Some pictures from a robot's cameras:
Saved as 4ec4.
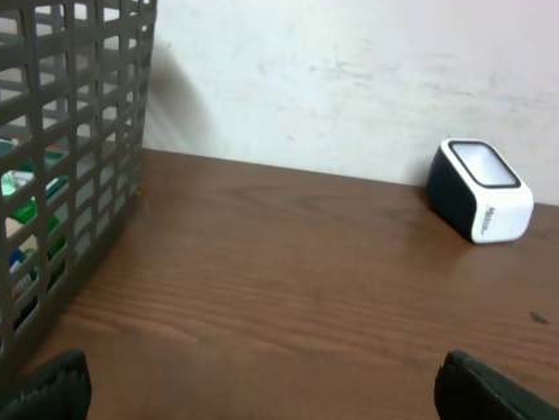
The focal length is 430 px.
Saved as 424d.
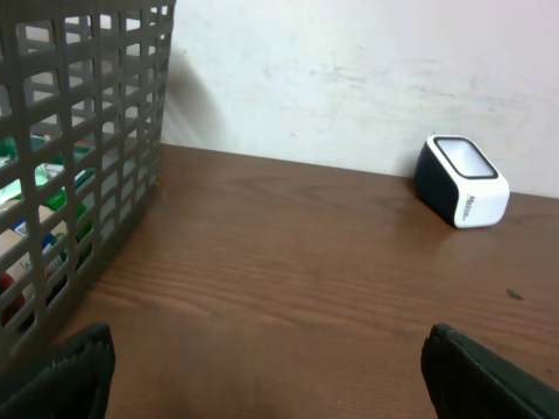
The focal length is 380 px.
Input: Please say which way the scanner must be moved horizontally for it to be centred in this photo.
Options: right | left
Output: left
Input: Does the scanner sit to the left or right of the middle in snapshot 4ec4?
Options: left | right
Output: right
